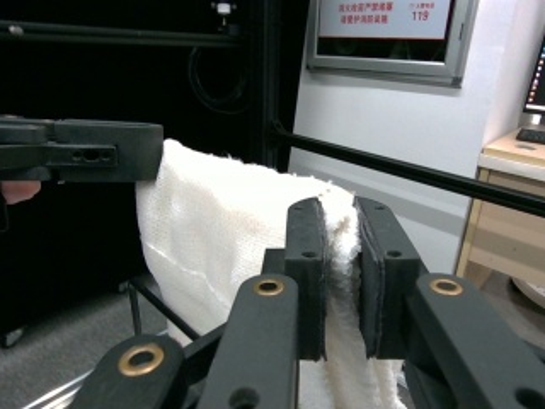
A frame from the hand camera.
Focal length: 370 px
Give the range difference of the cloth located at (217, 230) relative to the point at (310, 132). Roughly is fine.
-1443 millimetres.
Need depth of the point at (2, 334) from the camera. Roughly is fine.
1338 millimetres.
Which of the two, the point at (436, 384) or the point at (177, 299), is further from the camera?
The point at (177, 299).
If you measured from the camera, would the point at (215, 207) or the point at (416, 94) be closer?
The point at (215, 207).
